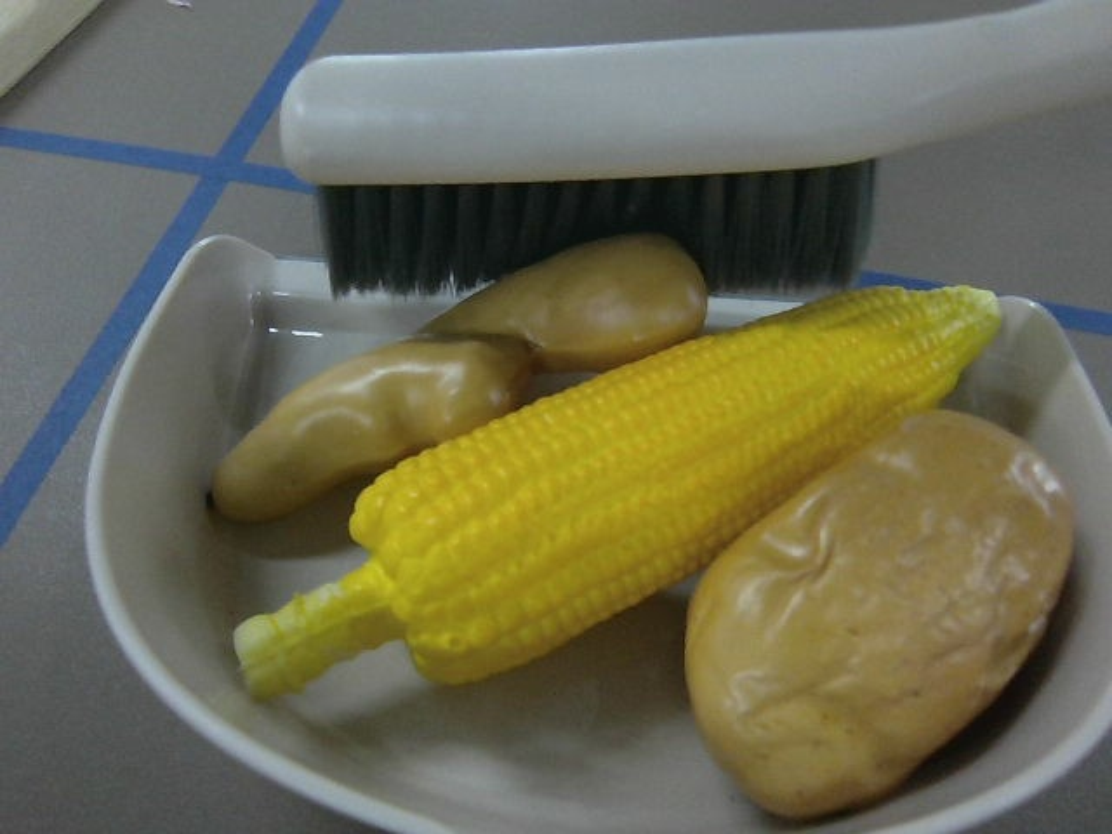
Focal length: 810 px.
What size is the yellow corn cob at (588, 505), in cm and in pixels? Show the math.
Physical span ≈ 20.2 cm
Endpoints: (241, 662), (998, 320)
Span in the image = sqrt((998 - 241)^2 + (662 - 320)^2) = 831 px
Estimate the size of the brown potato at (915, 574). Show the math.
Physical span ≈ 9.0 cm
Endpoints: (714, 754), (1043, 461)
Span in the image = sqrt((1043 - 714)^2 + (754 - 461)^2) = 441 px
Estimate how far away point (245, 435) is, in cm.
22.2
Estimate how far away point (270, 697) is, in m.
0.169
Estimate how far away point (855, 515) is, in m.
0.156
